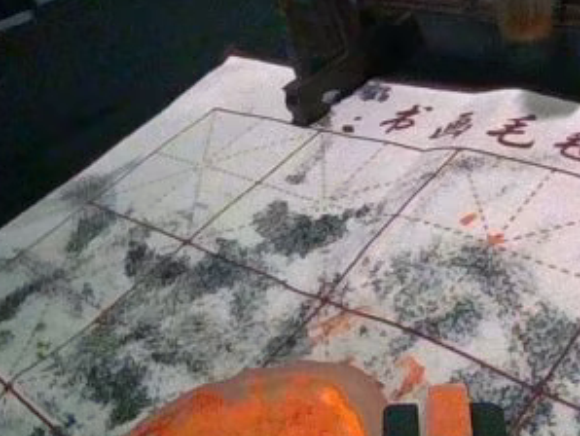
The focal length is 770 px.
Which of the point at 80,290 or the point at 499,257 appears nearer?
the point at 499,257

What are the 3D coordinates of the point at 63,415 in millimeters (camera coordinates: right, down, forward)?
(-87, 77, 318)

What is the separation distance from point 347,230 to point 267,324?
5.8 centimetres

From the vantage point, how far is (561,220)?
288 mm

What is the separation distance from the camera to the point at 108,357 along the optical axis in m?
0.336

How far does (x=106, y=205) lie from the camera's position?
0.446 m

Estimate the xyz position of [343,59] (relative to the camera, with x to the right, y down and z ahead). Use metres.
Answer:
(0.031, -0.090, 0.431)

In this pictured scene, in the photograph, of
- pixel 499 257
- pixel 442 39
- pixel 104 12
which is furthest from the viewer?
pixel 104 12

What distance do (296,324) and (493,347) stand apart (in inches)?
3.27

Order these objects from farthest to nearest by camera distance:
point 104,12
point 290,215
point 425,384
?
point 104,12 > point 290,215 > point 425,384

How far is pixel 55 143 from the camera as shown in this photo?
542mm

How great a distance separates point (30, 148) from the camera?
548 mm

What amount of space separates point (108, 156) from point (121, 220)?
8.3cm

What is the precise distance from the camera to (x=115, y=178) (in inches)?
18.43

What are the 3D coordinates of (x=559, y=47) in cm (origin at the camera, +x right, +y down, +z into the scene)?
(14.3, -9.1, 38.9)

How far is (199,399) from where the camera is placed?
0.265 meters

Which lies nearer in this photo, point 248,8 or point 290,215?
point 290,215

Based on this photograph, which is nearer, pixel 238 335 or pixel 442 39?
pixel 238 335

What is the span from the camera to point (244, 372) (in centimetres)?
27.1

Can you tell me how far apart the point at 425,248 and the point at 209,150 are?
7.28 inches

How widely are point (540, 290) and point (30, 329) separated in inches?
9.21

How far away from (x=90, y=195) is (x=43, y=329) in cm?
11.2

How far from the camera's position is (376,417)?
0.238 meters
